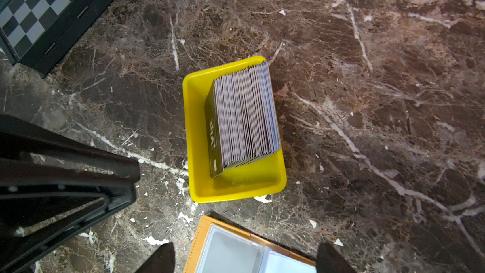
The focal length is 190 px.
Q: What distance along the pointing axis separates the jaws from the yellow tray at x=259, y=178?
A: 11.4 cm more.
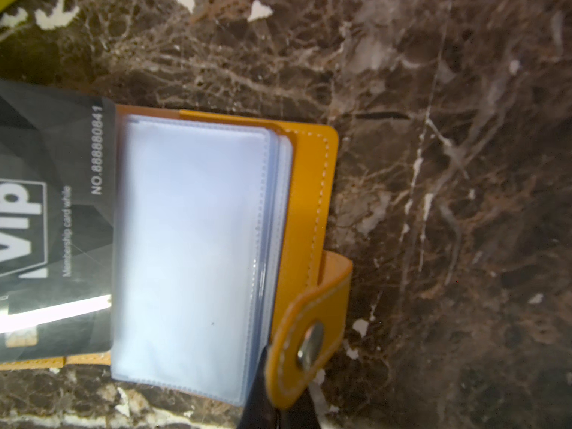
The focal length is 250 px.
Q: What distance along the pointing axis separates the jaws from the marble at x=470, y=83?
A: 2.6 cm more.
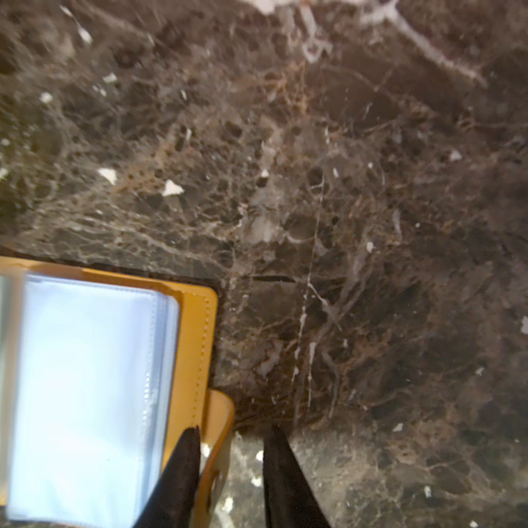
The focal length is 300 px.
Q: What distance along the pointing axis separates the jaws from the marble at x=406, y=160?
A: 5.9 cm more.
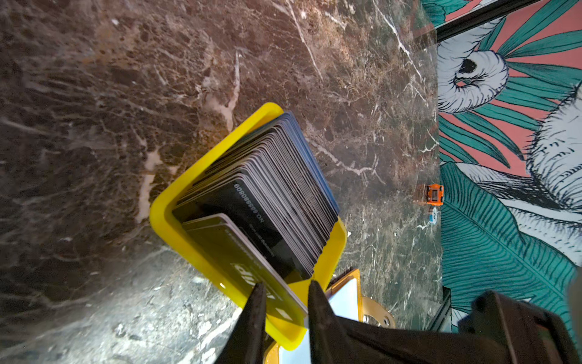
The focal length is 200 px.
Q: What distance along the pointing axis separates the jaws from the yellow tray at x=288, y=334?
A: 1.7 cm more.
